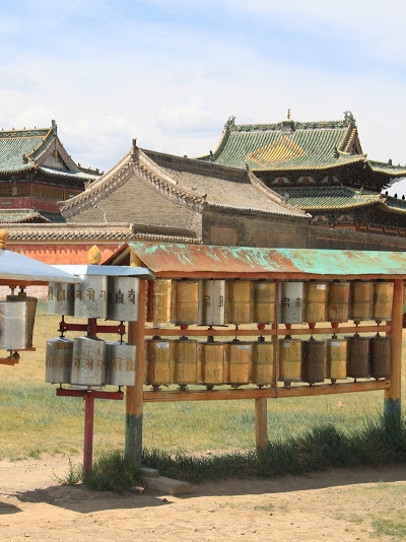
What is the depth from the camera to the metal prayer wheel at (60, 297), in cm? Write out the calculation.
Edges: (60, 282), (60, 315)
True span across the line of sight ≈ 31.6 cm
Span in pixels = 315 - 282 = 33 px
Focal length ≈ 1030 px
Depth = focal length × true span / span in pixels = 1030 × 31.6 / 33 = 986.3 cm
